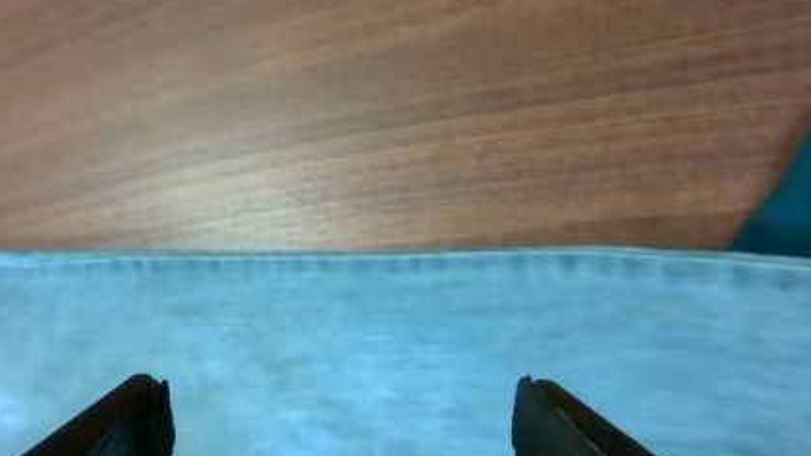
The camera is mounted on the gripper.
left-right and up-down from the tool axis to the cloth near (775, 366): 18.7 centimetres right and 11.6 centimetres down
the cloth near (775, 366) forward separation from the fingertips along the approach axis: 14.1 centimetres
